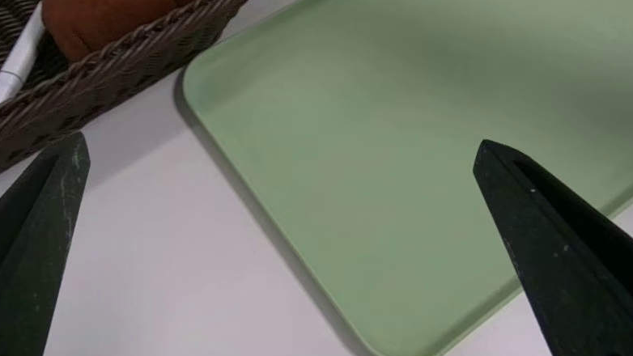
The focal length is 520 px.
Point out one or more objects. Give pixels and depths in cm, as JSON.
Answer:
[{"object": "silver pen", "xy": [30, 40], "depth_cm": 35.3}]

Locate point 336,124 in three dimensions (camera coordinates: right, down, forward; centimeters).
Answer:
(1.3, -4.0, 39.3)

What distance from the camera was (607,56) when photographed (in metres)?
0.445

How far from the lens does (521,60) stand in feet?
1.425

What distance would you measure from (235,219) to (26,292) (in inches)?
10.95

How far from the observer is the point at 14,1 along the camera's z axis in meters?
0.388

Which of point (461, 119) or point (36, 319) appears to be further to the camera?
point (461, 119)

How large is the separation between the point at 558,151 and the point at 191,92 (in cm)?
27.3

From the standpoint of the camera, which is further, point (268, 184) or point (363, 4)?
point (363, 4)

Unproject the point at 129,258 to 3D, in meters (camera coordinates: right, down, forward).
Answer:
(-0.126, 0.054, 0.338)

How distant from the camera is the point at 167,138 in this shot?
1.228 ft

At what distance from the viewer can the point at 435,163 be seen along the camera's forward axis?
39.1 cm

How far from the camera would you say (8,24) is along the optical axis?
37.9 centimetres

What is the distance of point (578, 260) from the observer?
0.303 ft

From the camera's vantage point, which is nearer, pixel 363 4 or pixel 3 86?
pixel 3 86

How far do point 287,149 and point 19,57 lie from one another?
0.671 ft

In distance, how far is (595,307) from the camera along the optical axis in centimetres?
8.9

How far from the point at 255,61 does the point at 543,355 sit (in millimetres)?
283
